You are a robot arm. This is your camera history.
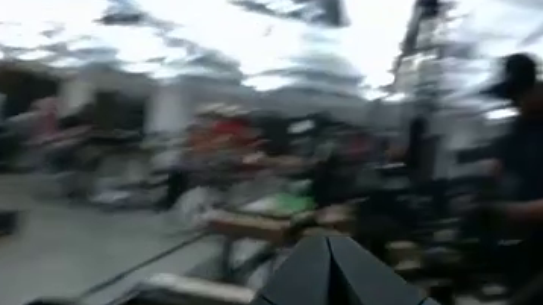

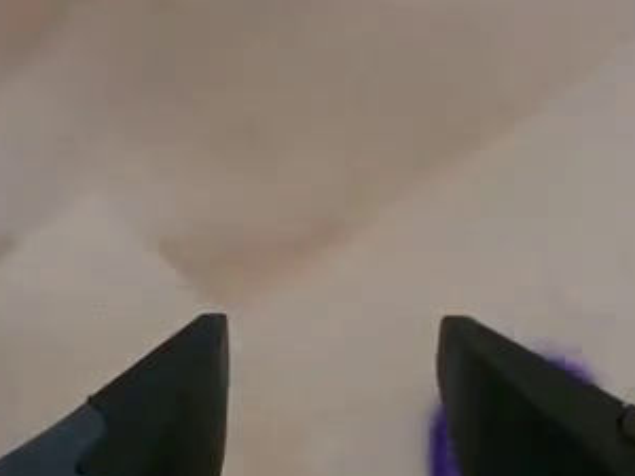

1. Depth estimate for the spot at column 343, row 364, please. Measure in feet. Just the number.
0.6
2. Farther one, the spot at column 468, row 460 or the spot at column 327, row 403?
spot at column 327, row 403
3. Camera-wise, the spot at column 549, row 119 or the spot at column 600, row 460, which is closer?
spot at column 600, row 460
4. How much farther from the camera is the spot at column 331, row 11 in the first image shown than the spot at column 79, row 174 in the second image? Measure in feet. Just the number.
13.7
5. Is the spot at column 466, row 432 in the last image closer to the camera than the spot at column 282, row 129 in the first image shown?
Yes.
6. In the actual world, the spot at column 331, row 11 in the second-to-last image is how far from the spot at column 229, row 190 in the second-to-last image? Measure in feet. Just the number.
6.0
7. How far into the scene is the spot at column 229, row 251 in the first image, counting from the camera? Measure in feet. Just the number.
10.7
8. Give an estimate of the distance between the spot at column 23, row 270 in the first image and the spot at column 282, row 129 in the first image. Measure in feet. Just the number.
7.6
